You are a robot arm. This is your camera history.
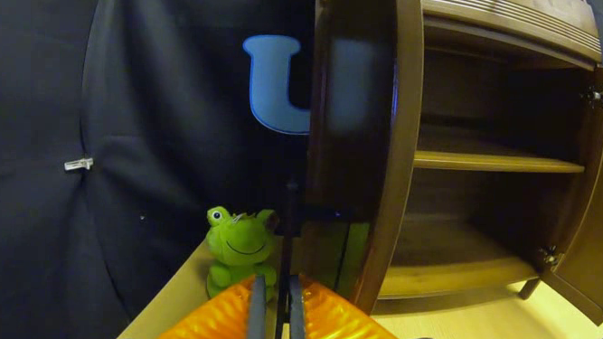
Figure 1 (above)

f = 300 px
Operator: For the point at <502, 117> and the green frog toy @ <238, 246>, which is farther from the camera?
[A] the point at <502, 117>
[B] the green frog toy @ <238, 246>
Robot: A
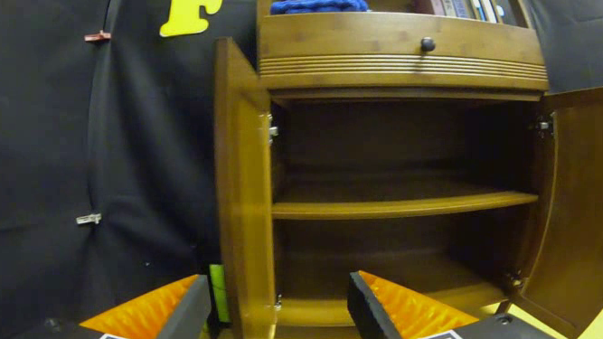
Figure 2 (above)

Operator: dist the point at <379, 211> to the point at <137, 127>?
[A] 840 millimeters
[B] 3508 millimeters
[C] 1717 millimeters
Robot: A
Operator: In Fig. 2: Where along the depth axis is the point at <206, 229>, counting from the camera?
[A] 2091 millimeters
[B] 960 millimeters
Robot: B
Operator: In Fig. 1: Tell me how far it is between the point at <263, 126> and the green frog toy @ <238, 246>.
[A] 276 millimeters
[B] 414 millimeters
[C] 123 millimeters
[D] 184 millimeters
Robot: B
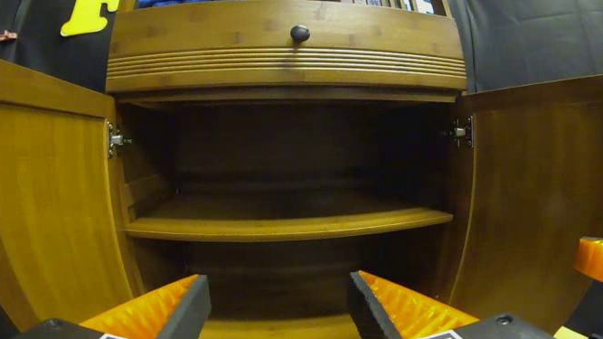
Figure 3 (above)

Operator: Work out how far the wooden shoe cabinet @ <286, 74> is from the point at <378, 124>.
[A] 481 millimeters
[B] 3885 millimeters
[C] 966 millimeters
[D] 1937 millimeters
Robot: A
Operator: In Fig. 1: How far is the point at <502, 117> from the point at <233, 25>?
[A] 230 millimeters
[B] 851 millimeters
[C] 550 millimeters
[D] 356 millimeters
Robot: B
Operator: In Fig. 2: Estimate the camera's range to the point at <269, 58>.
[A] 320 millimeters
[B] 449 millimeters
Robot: B
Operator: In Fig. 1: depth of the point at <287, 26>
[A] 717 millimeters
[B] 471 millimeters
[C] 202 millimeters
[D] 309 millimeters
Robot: A
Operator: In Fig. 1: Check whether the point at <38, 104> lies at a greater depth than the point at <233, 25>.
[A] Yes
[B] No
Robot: B
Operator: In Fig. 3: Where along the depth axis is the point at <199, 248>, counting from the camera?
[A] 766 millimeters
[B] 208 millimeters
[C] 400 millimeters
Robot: A
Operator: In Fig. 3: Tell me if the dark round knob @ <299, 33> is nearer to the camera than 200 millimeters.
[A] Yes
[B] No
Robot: B
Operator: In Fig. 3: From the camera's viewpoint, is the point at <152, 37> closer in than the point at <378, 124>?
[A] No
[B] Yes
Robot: B
